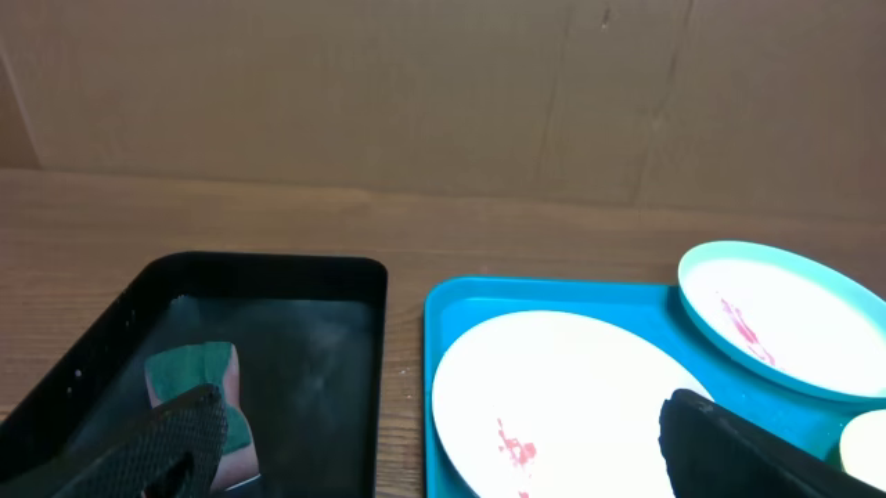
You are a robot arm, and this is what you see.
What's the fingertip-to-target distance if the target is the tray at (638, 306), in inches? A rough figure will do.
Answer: That's about 15 in.
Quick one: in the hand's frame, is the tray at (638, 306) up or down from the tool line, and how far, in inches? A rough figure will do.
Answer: You'd move 6 in down.
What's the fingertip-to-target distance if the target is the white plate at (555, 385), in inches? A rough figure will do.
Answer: That's about 10 in.
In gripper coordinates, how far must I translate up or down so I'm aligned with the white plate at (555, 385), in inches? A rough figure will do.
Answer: It's 6 in down.
